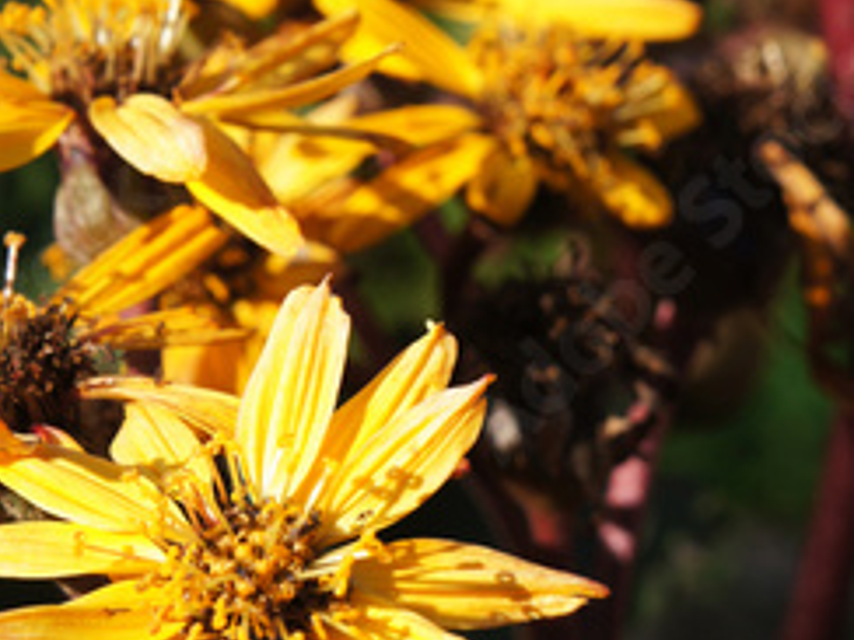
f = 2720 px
- How far should the jaws open to grab the shadowed petal @ [470, 585]?
- 0.9 centimetres.
- How far does the camera sit from the flower disc floret @ [92, 36]?
- 37.0 centimetres.
- In the real world, how long is the shadowed petal @ [470, 585]?
- 2.8 centimetres.
- Tell me the distance from the viewpoint to the yellow daisy-like bloom @ [264, 589].
- 30.8 centimetres.
